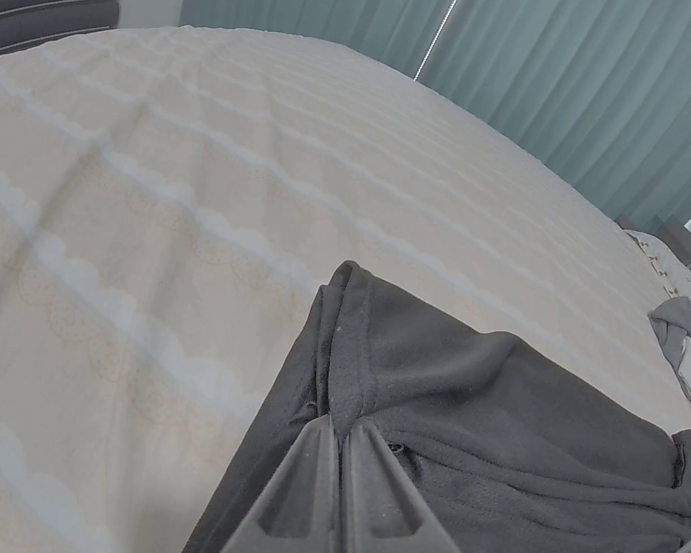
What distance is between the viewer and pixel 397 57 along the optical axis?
3.928 feet

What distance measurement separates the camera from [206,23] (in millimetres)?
1389

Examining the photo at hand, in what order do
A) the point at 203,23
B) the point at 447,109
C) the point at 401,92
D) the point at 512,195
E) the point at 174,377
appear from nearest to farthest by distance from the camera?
the point at 174,377 < the point at 512,195 < the point at 401,92 < the point at 447,109 < the point at 203,23

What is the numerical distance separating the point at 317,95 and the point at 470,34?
1.215 m

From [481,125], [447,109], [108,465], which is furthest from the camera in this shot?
[481,125]

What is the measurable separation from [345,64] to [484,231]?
64.3 centimetres

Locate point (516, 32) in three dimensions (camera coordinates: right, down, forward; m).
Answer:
(0.763, -1.073, 0.943)

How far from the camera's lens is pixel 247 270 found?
6.00 inches

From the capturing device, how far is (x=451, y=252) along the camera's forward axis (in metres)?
0.244

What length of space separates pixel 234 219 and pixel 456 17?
1.517 meters

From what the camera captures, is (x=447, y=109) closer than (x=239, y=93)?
No

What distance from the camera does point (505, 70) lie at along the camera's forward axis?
1.069m

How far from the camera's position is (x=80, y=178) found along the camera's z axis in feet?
0.451

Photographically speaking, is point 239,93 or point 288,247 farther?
point 239,93

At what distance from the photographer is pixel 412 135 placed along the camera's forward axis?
16.42 inches

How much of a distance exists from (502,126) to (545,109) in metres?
0.227

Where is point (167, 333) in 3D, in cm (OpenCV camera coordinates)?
(-7.7, 2.5, 11.4)

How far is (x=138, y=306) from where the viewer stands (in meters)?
0.115

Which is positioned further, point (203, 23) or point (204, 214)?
point (203, 23)

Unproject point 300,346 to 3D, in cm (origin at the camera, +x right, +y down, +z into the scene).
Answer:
(-2.0, 3.1, 12.7)

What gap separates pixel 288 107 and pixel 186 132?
151 millimetres

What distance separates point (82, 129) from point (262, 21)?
5.725 feet

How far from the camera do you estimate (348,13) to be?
1.129m
